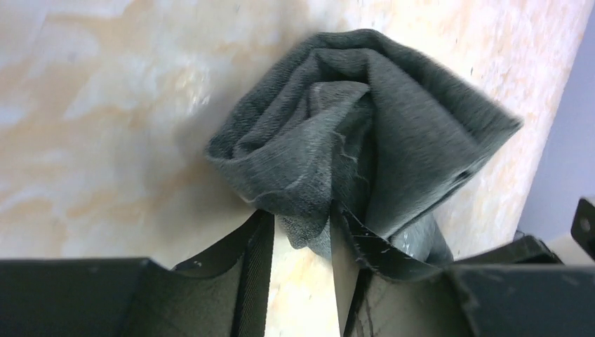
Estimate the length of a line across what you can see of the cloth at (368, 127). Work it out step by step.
Real span: about 10.9 cm
Edges: (289, 240), (421, 53)
Span in the image = sqrt((421 - 289)^2 + (240 - 53)^2) = 229 px
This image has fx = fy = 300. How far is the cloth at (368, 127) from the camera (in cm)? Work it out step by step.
Distance = focal length * real span / span in the image = 300 * 10.9 / 229 = 14.3 cm
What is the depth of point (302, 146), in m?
0.121
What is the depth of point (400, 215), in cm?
14.9
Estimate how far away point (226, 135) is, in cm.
12.5
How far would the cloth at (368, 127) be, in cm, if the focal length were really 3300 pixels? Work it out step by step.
Distance = focal length * real span / span in the image = 3300 * 10.9 / 229 = 157.1 cm
